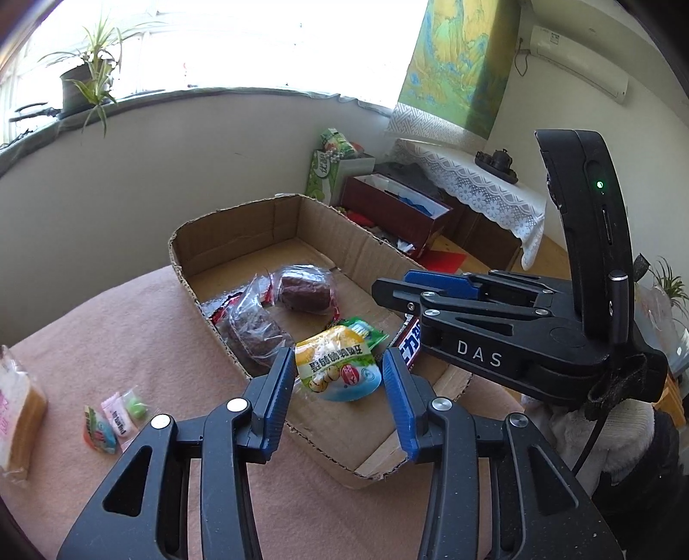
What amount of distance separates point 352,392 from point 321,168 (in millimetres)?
794

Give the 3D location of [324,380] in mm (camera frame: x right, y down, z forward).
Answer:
(-7, 41, 113)

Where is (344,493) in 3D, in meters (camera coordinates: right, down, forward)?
(0.003, 0.139, 0.138)

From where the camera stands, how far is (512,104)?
1390 mm

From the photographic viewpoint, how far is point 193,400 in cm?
16.5

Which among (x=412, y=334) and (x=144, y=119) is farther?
(x=144, y=119)

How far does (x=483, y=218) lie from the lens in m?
1.224

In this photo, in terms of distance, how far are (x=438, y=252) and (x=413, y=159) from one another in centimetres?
45.8

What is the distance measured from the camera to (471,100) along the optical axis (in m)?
1.180

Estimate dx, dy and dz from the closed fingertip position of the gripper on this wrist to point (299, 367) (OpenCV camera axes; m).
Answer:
(-0.018, 0.002, -0.014)

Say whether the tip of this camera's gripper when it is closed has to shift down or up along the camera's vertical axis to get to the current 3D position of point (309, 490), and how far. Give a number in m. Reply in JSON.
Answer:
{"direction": "down", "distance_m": 0.099}

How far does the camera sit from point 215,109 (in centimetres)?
47.5

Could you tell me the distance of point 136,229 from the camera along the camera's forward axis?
0.498 meters

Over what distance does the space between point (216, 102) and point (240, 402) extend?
26.05 inches

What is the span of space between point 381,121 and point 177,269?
994mm

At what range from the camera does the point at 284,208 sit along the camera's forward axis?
300mm

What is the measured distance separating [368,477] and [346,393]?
45mm

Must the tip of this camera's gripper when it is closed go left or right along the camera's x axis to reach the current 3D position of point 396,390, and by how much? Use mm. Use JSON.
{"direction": "right", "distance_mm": 21}

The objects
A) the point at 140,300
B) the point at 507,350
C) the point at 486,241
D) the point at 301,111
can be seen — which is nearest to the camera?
the point at 507,350

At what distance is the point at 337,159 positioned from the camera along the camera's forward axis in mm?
723

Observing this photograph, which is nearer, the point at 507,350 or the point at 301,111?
the point at 507,350

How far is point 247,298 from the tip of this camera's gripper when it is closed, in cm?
8.4

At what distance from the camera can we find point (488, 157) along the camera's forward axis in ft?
3.264

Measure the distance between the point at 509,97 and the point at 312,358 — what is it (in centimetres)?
239.9

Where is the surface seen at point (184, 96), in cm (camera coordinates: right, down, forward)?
(-34.2, -42.1, 39.7)

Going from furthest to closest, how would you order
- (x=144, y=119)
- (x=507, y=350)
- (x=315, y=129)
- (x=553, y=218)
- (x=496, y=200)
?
(x=553, y=218) → (x=496, y=200) → (x=315, y=129) → (x=144, y=119) → (x=507, y=350)

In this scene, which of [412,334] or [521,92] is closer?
[412,334]
